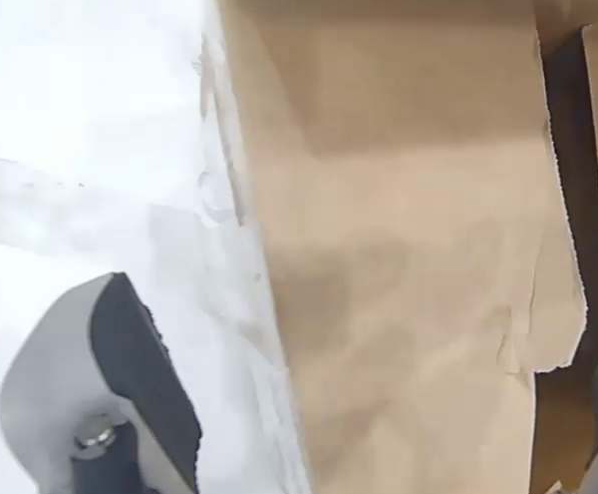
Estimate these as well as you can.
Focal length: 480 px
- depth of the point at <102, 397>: 8.9 cm
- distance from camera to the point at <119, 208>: 30.5 cm
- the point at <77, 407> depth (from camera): 8.8 cm
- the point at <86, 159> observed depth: 30.2 cm
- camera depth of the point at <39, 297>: 29.3 cm
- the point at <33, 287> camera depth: 29.2 cm
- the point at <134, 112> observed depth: 30.9 cm
